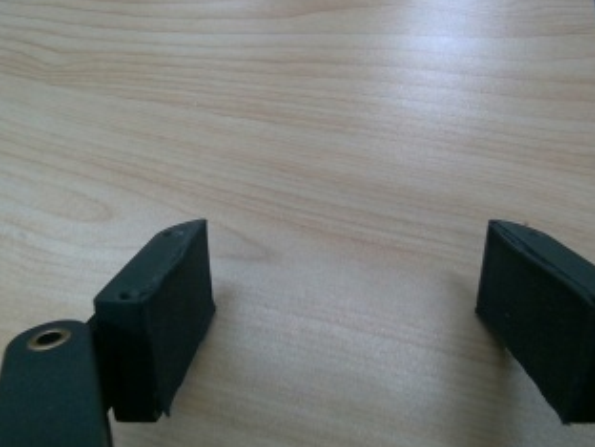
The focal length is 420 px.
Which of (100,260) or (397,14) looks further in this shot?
(397,14)

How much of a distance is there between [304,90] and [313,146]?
1.09 inches

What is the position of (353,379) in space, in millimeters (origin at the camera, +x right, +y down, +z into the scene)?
(13, 36, 96)

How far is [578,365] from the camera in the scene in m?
0.061

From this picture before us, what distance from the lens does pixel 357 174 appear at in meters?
0.129

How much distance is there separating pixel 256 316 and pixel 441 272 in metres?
0.050

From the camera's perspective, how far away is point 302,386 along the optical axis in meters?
0.096

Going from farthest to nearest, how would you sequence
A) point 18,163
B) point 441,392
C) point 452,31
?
point 452,31 → point 18,163 → point 441,392

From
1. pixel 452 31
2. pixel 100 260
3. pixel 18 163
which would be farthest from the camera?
pixel 452 31

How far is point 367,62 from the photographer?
6.25 inches

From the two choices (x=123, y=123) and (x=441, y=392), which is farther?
(x=123, y=123)

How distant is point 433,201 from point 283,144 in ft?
0.169

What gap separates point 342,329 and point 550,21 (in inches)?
6.35

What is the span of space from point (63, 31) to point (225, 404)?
0.548 feet

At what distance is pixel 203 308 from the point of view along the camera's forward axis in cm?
8.6

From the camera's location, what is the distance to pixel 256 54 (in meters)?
0.164

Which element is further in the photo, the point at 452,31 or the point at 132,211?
the point at 452,31

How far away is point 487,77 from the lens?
152 mm

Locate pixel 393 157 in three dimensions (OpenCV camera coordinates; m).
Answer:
(0.031, -0.021, 0.132)

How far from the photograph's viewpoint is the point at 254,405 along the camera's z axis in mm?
94

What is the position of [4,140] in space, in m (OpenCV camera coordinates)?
(-0.098, -0.028, 0.142)

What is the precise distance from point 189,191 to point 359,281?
0.058 metres

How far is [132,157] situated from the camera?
0.136 m
